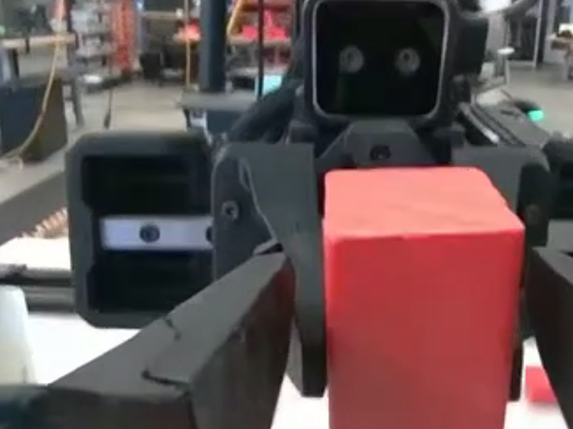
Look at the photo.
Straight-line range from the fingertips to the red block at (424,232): 1 in.
